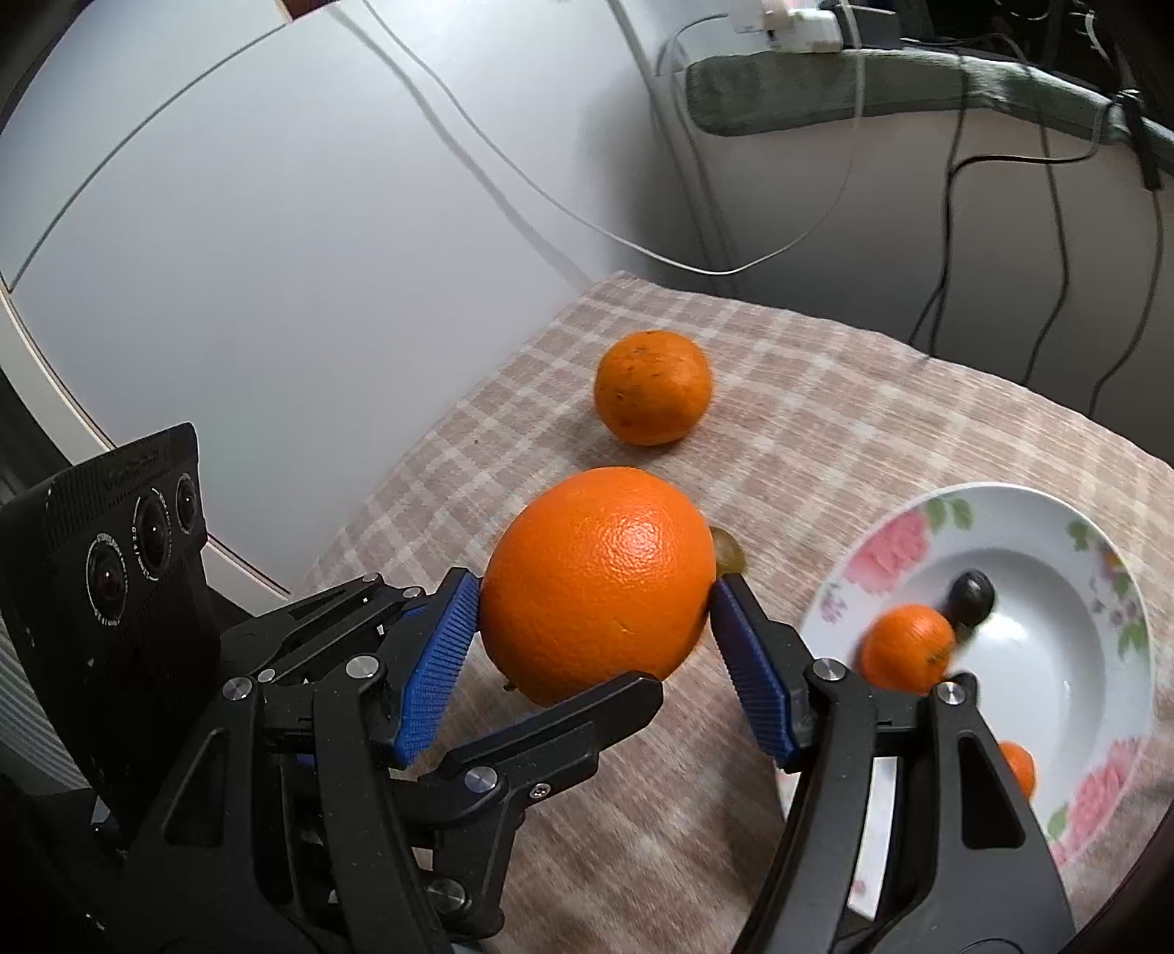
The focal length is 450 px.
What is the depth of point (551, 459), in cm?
30.1
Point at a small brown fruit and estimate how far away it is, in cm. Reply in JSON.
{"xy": [728, 551], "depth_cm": 18.8}
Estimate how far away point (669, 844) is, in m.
0.129
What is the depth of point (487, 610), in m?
0.114
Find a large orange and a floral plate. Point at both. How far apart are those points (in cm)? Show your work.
Large orange: at (602, 557), depth: about 10.6 cm
Floral plate: at (910, 543), depth: about 14.9 cm
Gap in the image plane: about 12.8 cm
Depth gap = 14.9 - 10.6 = 4.3 cm
Total distance = sqrt(gap in the image plane^2 + depth gap^2) = sqrt(12.8^2 + 4.3^2) = 13.5 cm
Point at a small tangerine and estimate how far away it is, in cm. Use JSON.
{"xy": [906, 646], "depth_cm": 11.7}
